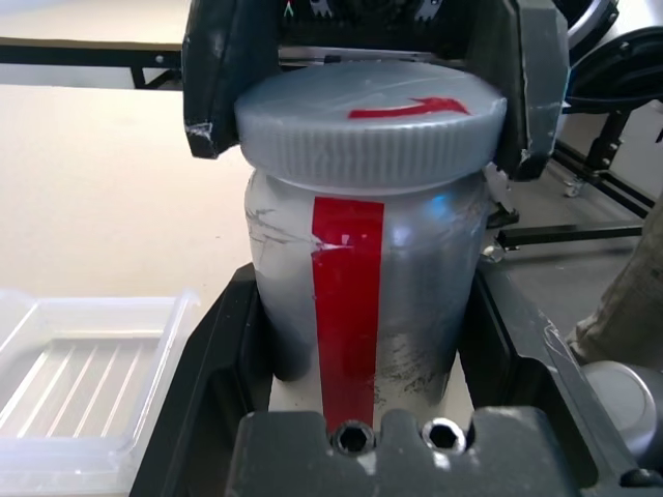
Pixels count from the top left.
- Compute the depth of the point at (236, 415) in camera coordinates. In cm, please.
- 9.1 centimetres
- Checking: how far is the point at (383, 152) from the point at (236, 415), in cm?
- 6.5 centimetres
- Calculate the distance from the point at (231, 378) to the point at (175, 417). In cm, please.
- 1.3 centimetres
